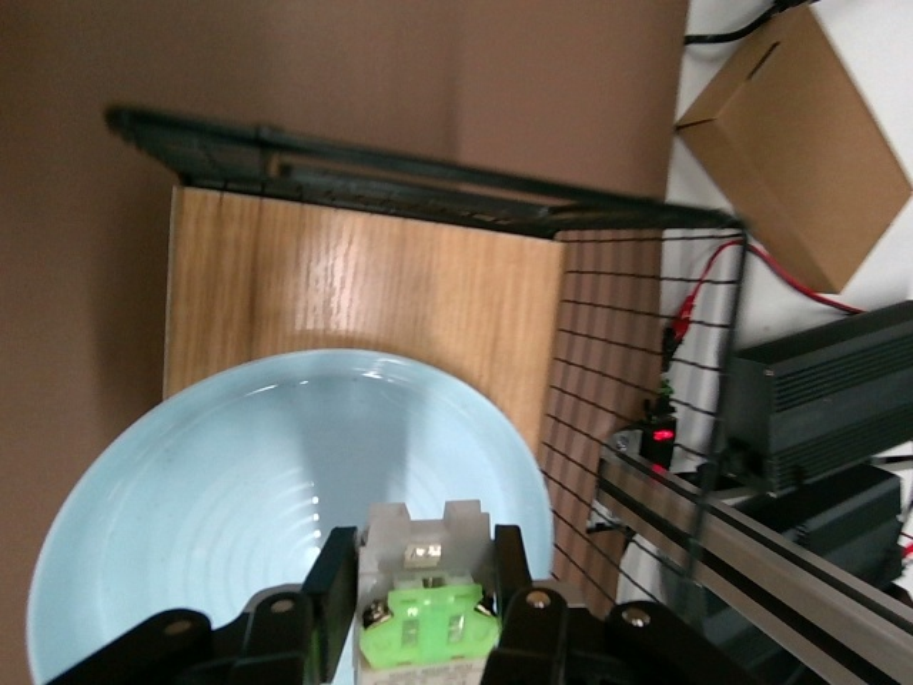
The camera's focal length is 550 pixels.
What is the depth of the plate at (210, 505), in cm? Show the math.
True size ≈ 16.3 cm
Opposite edges: (45, 543), (524, 442)
Size in the image = √((524 − 45)² + (543 − 442)²) = 490 px
Depth = focal length × true size ÷ size in the image = 550 × 16.3 ÷ 490 = 18.3 cm
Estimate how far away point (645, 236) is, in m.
0.437
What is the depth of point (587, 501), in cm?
46.2
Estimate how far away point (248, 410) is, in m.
0.193
